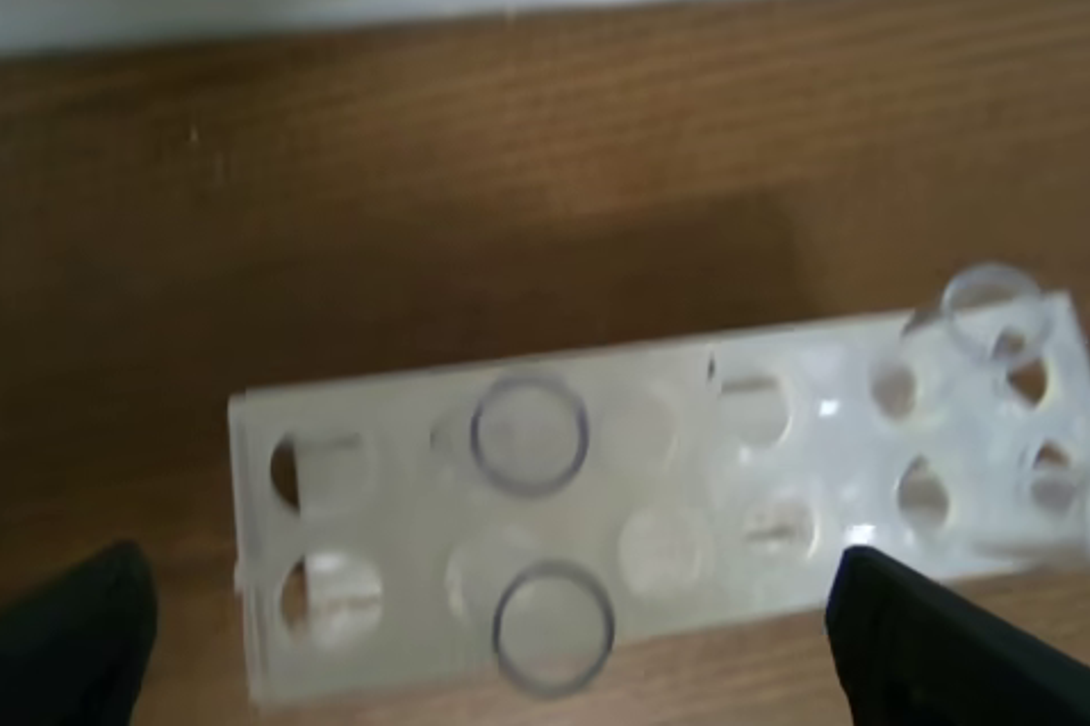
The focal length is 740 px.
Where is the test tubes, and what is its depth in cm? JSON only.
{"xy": [531, 431], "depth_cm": 14.0}
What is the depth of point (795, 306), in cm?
25.1
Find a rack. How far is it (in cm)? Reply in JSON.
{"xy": [661, 510], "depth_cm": 14.2}
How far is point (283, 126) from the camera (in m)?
0.246
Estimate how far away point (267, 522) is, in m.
0.134
